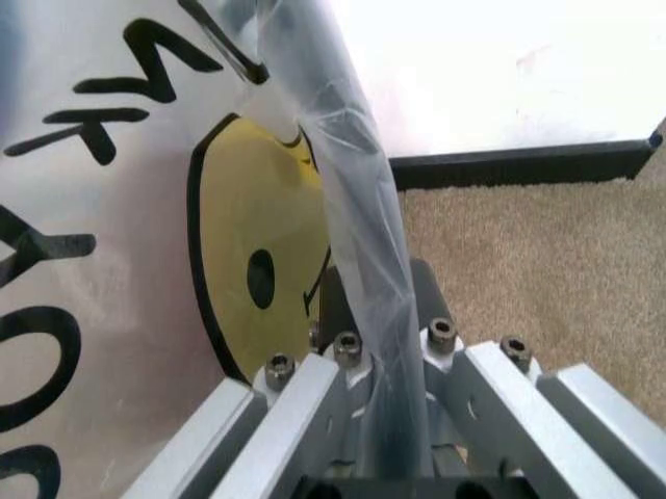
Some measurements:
Q: Depth of pixel <439, 446> from the viewer? Answer in cm. No need to be exact. Just the number.
A: 9
Q: If you stretched a string from pixel <539, 347> straight to pixel <642, 369>, how long would it be? Answer in cm. No need to be exact. Just the number.
A: 10
Q: Which is nearer to the camera, would you say: pixel <585, 146> or pixel <637, 75>?
A: pixel <637, 75>
